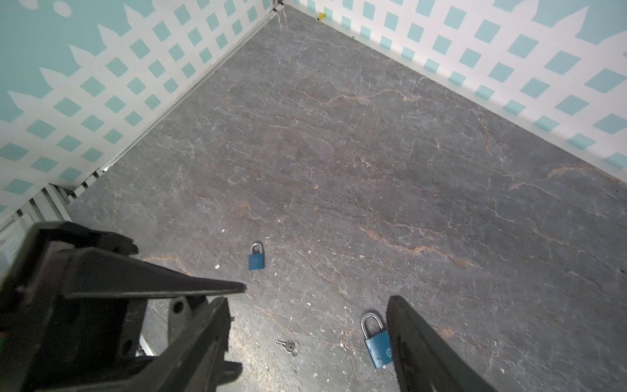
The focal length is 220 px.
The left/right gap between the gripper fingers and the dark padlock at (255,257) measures 8.7cm left.
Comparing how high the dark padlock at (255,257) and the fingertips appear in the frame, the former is higher.
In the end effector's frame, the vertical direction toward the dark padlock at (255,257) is down.
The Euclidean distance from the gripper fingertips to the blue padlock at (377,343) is 29.2cm.
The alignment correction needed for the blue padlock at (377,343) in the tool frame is 10.3cm right and 24.3cm down.
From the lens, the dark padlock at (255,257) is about 37.8cm away.
